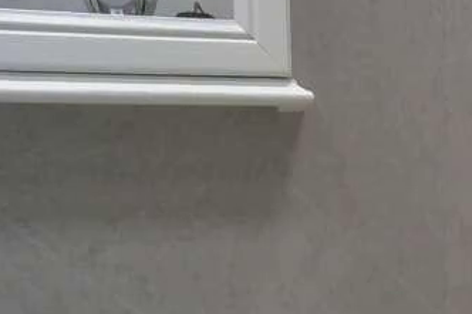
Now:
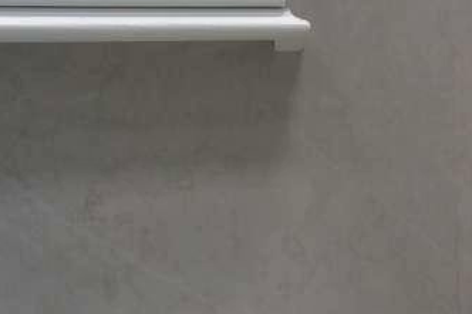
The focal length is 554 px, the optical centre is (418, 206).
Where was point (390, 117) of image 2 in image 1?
[384, 176]
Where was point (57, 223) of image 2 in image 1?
[59, 270]
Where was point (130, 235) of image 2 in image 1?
[129, 282]
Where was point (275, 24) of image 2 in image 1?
[280, 94]
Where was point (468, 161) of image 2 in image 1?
[457, 219]
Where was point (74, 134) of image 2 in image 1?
[82, 185]
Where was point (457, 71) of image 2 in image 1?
[448, 135]
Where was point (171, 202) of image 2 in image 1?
[171, 252]
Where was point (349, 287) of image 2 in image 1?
out of view
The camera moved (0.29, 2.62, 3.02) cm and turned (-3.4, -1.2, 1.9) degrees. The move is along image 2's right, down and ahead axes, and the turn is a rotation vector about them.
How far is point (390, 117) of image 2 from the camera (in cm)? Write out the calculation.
Match in image 1: (384, 176)
Lens distortion: small
Without the rotation = (384, 176) rotated by (3.4, 1.2, -1.9) degrees = (394, 144)
Disparity in y = 144 - 117 = 27 px
Pixels from centre = 144 - 206 = -62 px
Depth = (focal length * move down - pixels from centre * move ahead) / disparity = (554 * 2.62 - (-62) * 3.02) / 27 = (1451.48 - (-187.24)) / 27 = 1638.72 / 27 = 60.7 cm
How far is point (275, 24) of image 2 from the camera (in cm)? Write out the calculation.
Match in image 1: (280, 94)
Lens distortion: small
Without the rotation = (280, 94) rotated by (3.4, 1.2, -1.9) degrees = (286, 65)
Disparity in y = 65 - 24 = 41 px
Pixels from centre = 65 - 206 = -141 px
Depth = (focal length * move down - pixels from centre * move ahead) / disparity = (554 * 2.62 - (-141) * 3.02) / 41 = (1451.48 - (-425.82)) / 41 = 1877.3 / 41 = 45.8 cm
